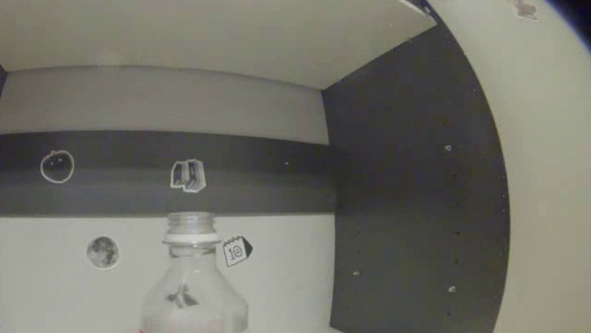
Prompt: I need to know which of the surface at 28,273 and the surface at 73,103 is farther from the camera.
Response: surface at 73,103

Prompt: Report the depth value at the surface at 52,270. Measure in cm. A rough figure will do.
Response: 23

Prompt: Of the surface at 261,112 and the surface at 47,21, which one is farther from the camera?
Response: surface at 261,112

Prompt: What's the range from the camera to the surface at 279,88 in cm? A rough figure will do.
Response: 49

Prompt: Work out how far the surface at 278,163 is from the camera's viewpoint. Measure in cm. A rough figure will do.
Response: 45

